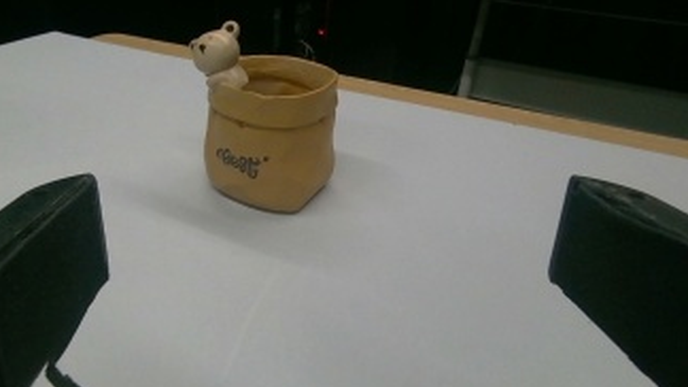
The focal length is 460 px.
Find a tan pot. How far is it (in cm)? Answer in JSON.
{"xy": [270, 124], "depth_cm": 25.1}
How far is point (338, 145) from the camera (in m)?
0.367
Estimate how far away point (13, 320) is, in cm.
6.4
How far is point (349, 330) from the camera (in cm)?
21.0
